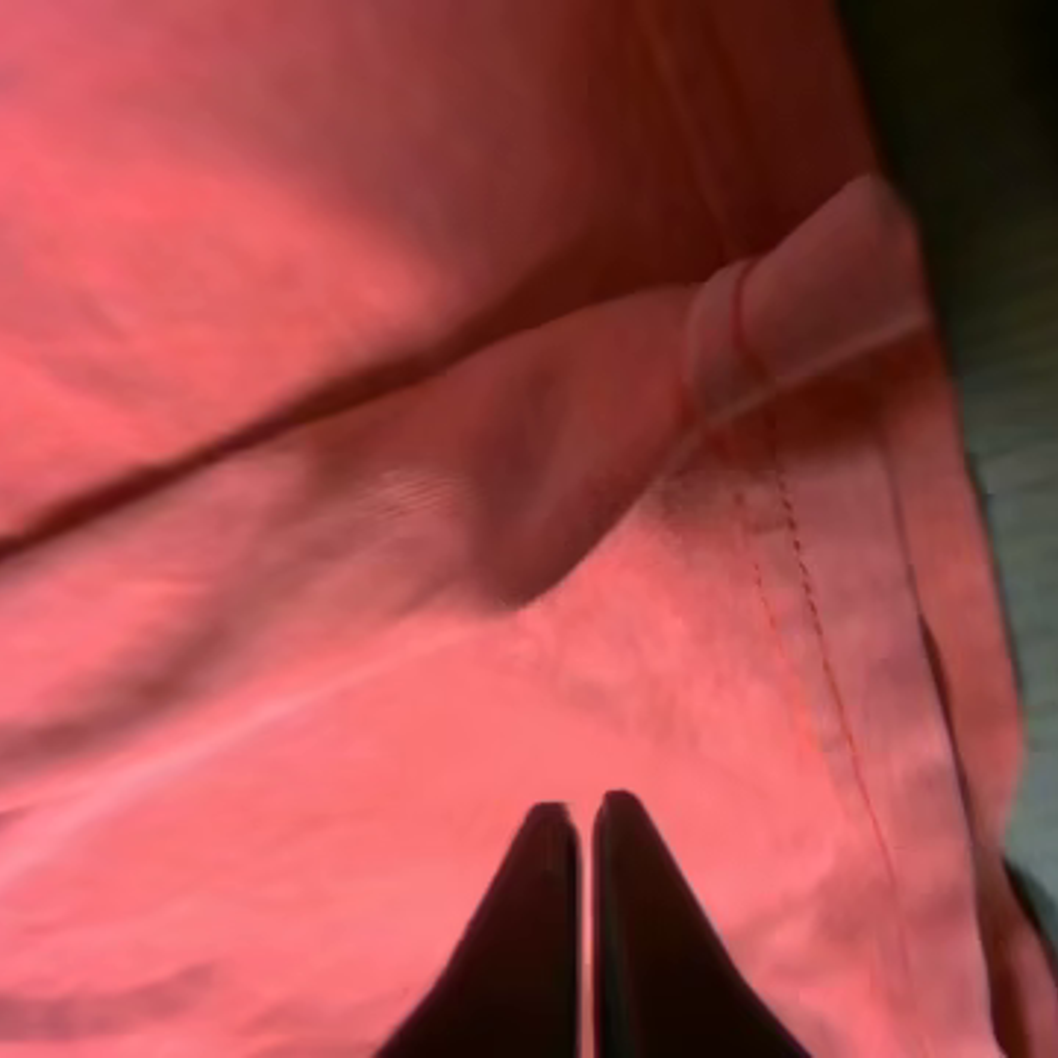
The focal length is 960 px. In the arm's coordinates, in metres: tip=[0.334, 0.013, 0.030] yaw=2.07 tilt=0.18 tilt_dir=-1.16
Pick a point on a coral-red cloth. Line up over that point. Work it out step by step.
Coral-red cloth: pixel (207, 348)
Going straight down, the gripper lands at: (636, 650)
Gap right in the picture ≈ -0.059 m
Gap up in the picture ≈ 0.040 m
Picture right, in the arm's axes = (cos(yaw), sin(yaw)) = (cos(2.07), sin(2.07)) = (-0.479, 0.878)
Picture up, in the arm's axes = (-sin(yaw), cos(yaw)) = (-0.878, -0.479)
Move = gap right × picture right + gap up × picture up = -0.059 × (-0.479, 0.878) + 0.040 × (-0.878, -0.479) = (-0.007, -0.071) m
Goal = tip + move = (0.334, 0.013) + (-0.007, -0.071) = (0.327, -0.058) m
Length of the move = √((-0.007)² + (-0.071)²) = 0.071 m
Already lined up (within 0.02 m)? 0.071 ≥ 0.02, so no
